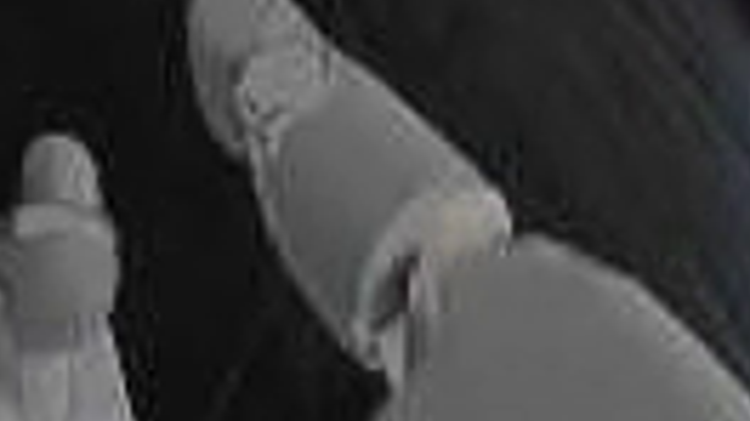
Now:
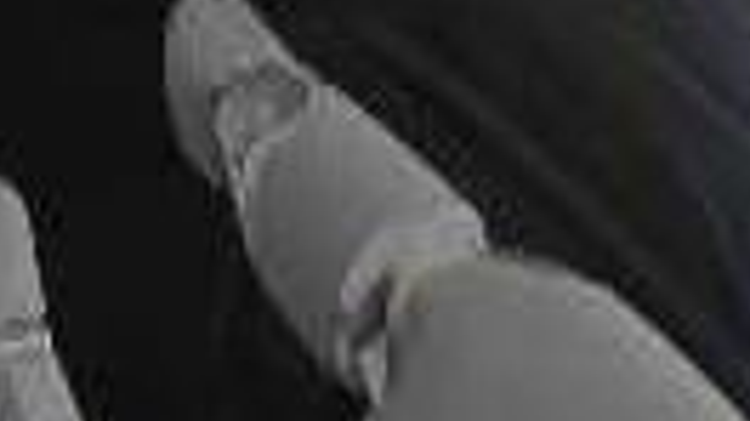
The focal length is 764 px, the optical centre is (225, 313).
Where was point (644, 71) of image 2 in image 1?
[678, 293]
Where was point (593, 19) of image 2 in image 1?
[639, 229]
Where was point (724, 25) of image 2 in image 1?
out of view
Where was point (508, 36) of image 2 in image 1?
[555, 219]
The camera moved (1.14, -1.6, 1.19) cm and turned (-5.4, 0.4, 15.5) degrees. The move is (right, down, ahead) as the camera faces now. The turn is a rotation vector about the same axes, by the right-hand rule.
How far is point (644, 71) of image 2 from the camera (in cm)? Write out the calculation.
In image 1: (678, 293)
Lens distortion: too large to triangulate
Depth ≈ 126.5 cm
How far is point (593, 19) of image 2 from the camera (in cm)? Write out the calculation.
In image 1: (639, 229)
Lens distortion: too large to triangulate
Depth ≈ 123.5 cm
